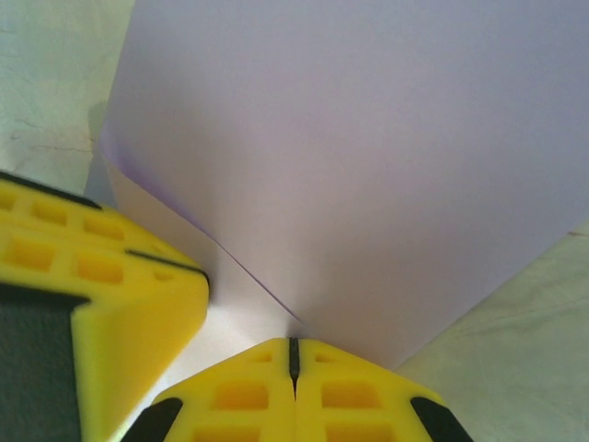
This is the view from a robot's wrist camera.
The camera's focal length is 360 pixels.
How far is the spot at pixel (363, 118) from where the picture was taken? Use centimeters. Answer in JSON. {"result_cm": 6.8}
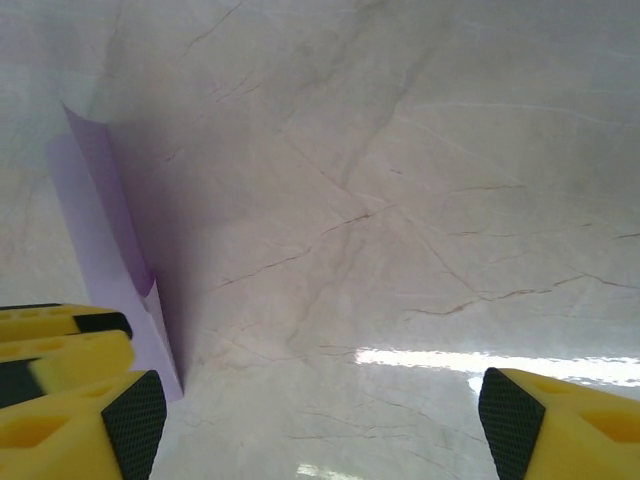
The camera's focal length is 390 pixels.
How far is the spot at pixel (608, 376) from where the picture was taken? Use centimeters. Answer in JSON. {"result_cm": 13.7}
